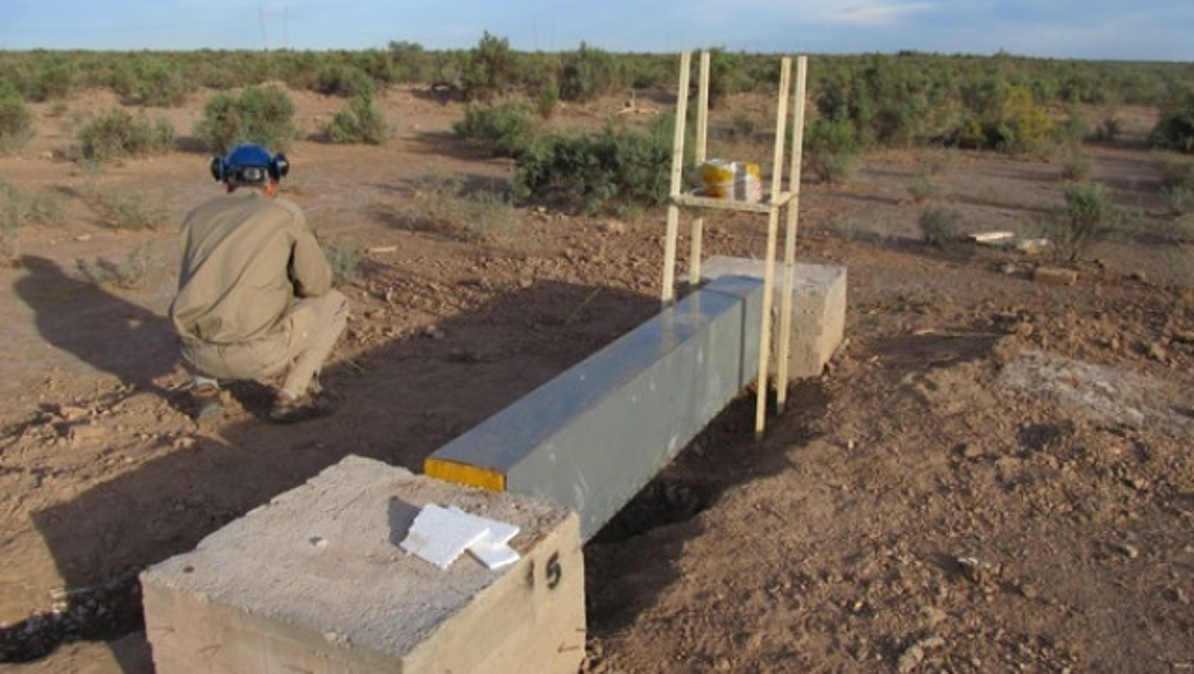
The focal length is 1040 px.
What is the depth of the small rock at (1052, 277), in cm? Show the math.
Opposite edges: (1032, 273), (1078, 278)
Physical size ≈ 38.2 cm
Size in pixels = √((1078 - 1032)² + (278 - 273)²) = 46 px
Depth = focal length · physical size / size in pixels = 1040 · 38.2 / 46 = 863.7 cm
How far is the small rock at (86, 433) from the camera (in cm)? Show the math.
Opposite edges: (66, 435), (105, 430)
Physical size ≈ 18.7 cm
Size in pixels = √((105 - 66)² + (435 - 430)²) = 39 px
Depth = focal length · physical size / size in pixels = 1040 · 18.7 / 39 = 498.7 cm
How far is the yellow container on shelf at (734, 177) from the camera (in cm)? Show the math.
Opposite edges: (698, 177), (761, 183)
Physical size ≈ 30.4 cm
Size in pixels = √((761 - 698)² + (183 - 177)²) = 63 px
Depth = focal length · physical size / size in pixels = 1040 · 30.4 / 63 = 501.8 cm
